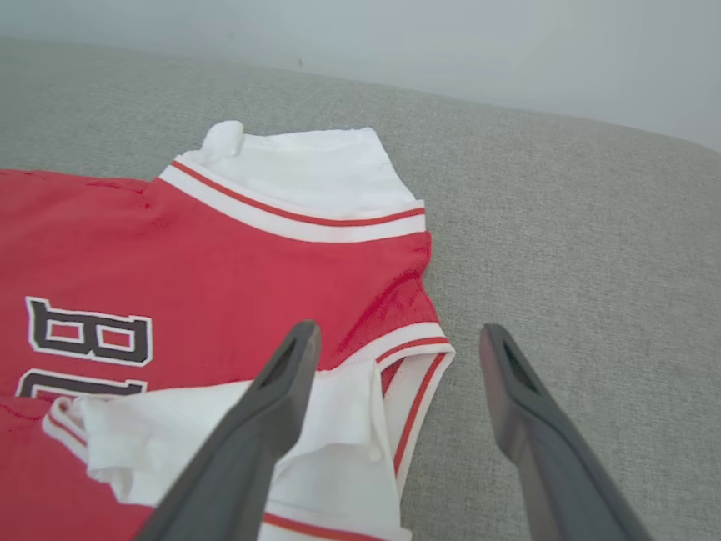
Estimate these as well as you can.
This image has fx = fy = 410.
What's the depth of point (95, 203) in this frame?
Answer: 25.2 centimetres
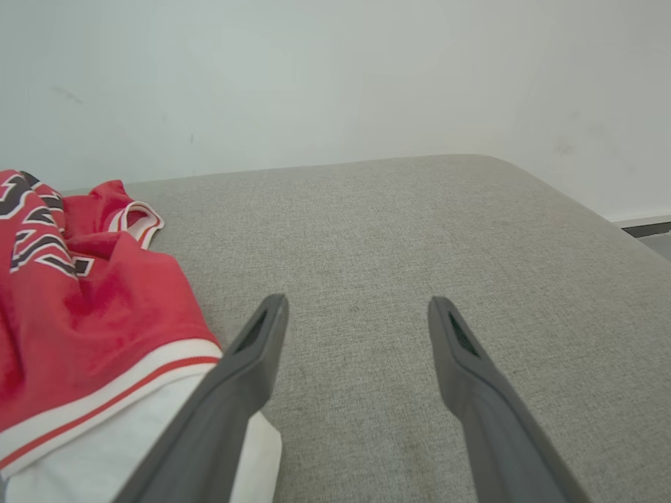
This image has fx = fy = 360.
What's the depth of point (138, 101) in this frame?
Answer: 57.6 centimetres
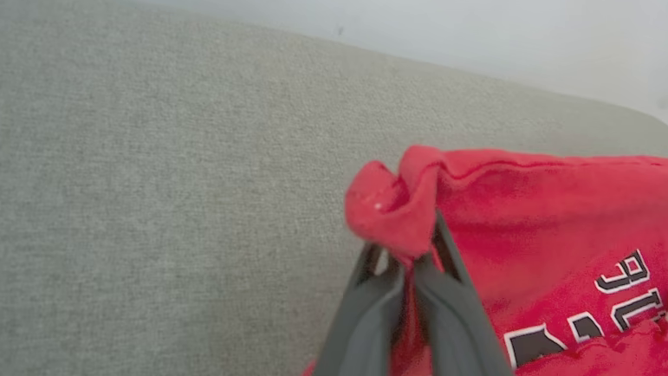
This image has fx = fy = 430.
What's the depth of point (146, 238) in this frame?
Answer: 18.8 centimetres
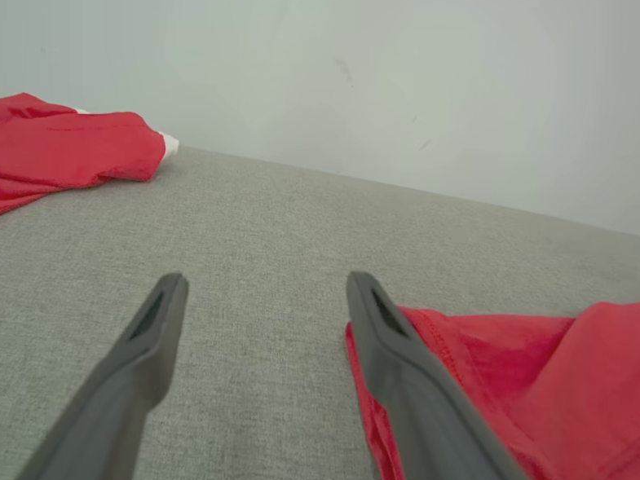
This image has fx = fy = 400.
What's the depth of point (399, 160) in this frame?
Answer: 68.2 centimetres
